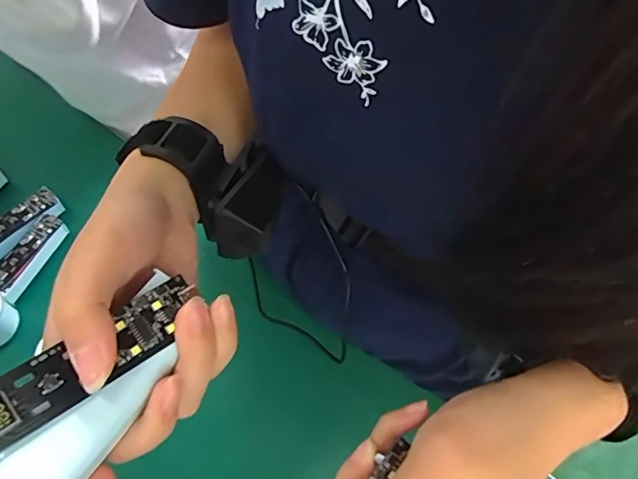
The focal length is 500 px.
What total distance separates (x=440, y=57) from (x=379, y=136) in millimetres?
46

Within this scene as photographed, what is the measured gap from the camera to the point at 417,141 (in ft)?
0.677

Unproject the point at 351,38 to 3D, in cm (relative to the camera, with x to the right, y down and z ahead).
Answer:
(1.2, -7.8, 19.4)

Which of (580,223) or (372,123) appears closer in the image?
(580,223)

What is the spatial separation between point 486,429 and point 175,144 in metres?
0.197

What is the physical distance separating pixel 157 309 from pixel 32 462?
0.218 feet

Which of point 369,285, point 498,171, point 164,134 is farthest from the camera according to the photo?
point 369,285

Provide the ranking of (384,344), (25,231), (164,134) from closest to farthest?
(164,134), (384,344), (25,231)

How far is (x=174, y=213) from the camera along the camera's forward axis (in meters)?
0.244

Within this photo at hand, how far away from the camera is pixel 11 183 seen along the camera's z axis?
0.555 metres

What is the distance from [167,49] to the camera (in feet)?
1.585

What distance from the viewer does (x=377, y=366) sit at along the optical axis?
0.522m

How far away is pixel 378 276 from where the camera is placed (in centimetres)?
33.9

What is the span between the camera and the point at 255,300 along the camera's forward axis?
51.1 centimetres

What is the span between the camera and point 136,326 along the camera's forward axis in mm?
192

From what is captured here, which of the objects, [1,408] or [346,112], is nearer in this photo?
[1,408]

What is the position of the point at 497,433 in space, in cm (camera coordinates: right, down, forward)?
(7.0, 7.6, 20.2)

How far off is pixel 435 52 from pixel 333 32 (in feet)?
0.133

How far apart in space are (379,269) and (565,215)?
0.562 feet

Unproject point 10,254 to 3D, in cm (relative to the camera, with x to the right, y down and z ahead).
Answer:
(-32.0, 1.5, 49.7)

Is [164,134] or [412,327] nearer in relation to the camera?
[164,134]

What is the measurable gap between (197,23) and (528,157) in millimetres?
210

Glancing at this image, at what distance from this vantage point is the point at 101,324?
6.91 inches
